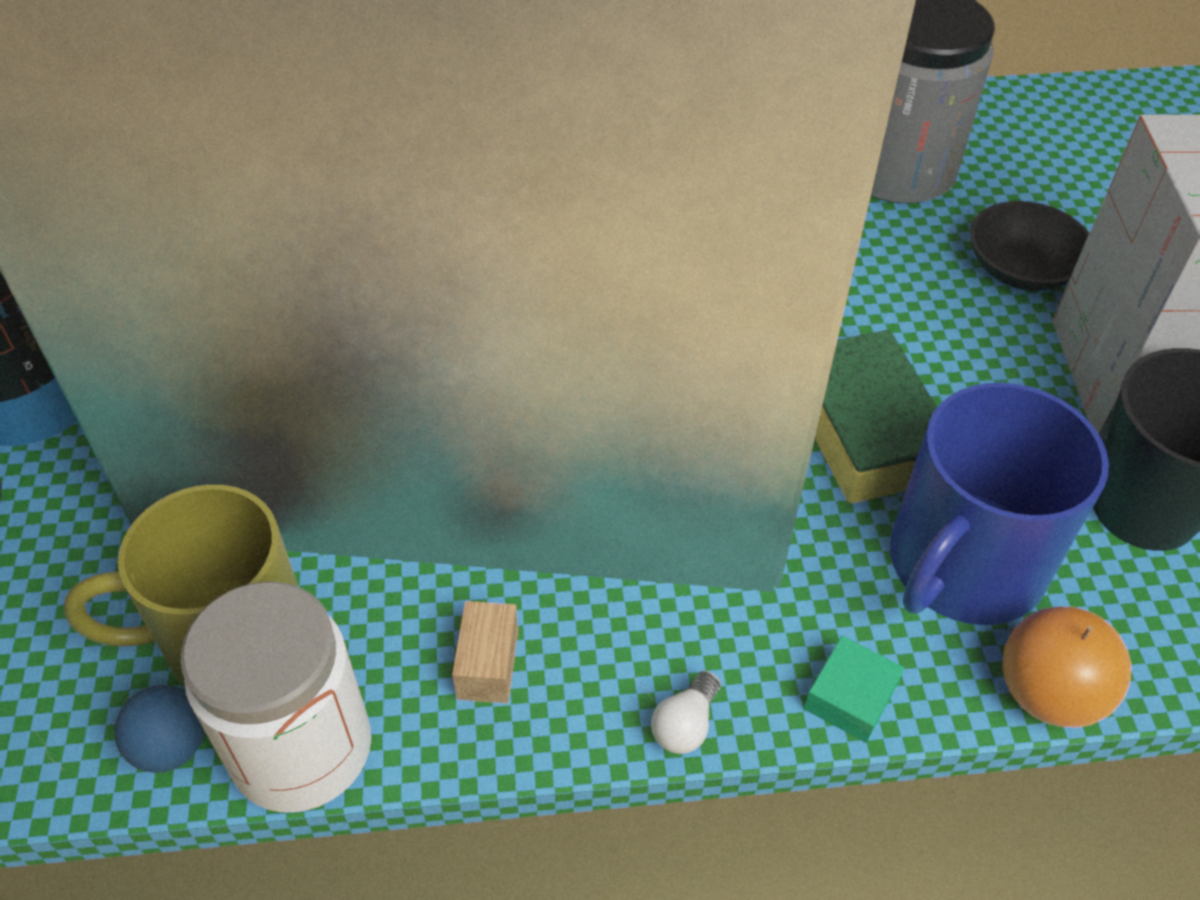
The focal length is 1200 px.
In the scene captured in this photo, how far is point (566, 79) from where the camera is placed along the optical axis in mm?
432

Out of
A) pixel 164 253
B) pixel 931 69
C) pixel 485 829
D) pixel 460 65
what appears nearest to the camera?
pixel 460 65

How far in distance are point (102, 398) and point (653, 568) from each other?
303 millimetres

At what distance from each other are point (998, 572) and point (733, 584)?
143mm

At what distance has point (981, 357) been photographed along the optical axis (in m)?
0.797

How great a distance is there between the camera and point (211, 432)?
615mm

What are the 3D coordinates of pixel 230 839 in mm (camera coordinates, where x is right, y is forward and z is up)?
(-188, 610, -198)

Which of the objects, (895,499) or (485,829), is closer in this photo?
(895,499)

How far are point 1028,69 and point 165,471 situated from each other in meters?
1.873

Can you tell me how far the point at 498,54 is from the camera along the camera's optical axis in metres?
0.427

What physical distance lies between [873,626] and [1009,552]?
3.59 inches

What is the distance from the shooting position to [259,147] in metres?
0.470

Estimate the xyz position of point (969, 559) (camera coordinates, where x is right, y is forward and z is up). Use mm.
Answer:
(193, 627, -57)

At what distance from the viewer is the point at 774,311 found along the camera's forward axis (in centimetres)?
51.1

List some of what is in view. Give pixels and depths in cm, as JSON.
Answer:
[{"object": "ball", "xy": [158, 729], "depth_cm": 58.2}, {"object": "jar", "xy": [277, 695], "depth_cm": 51.8}]

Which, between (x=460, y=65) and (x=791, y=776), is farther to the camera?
(x=791, y=776)

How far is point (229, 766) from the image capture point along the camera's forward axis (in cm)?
56.7

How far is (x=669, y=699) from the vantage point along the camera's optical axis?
611 mm
